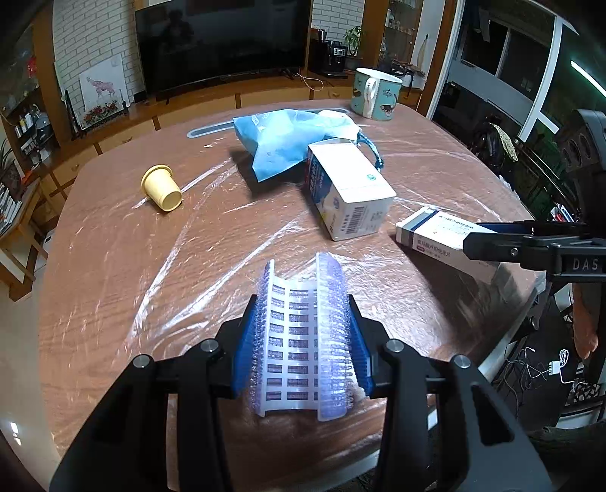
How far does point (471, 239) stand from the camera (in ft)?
0.406

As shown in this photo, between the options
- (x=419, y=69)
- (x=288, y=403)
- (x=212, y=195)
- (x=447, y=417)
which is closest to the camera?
(x=447, y=417)

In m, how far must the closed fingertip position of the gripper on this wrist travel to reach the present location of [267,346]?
0.048

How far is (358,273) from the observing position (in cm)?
17.1

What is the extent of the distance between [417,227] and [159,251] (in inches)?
8.46

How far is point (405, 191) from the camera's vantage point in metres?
0.236

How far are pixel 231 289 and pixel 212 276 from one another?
19 mm

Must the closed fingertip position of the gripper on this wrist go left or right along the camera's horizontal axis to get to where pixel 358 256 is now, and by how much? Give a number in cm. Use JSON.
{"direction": "right", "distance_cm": 4.5}

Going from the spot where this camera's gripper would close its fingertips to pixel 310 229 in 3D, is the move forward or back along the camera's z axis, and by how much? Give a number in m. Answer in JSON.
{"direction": "forward", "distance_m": 0.062}

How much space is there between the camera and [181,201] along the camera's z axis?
0.202 m

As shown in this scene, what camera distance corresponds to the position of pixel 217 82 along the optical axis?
1.351 meters

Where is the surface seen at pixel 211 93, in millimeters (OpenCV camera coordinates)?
(-614, -1057, 1248)

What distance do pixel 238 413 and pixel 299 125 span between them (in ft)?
0.735

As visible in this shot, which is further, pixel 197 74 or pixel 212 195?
pixel 197 74

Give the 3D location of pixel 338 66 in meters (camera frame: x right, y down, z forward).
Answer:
(0.318, -1.550, 1.526)

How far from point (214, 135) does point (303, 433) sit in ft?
1.117

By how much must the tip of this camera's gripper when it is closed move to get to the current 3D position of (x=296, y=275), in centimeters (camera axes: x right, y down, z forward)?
(-0.3, -1.5, 3.6)

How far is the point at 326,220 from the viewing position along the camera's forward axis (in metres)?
0.191

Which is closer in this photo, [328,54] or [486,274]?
[486,274]

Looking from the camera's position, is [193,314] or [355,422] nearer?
[355,422]

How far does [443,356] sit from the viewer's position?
133mm

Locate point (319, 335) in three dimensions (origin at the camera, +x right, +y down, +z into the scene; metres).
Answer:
(0.007, 0.032, 0.080)

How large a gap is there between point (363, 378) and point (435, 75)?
2885mm

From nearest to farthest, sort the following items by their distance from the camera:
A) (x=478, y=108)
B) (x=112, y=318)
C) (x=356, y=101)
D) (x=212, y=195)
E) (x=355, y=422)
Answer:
(x=355, y=422) → (x=112, y=318) → (x=212, y=195) → (x=356, y=101) → (x=478, y=108)

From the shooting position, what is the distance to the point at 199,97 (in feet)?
3.976

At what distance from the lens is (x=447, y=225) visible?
0.165 m

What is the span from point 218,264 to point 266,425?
0.118m
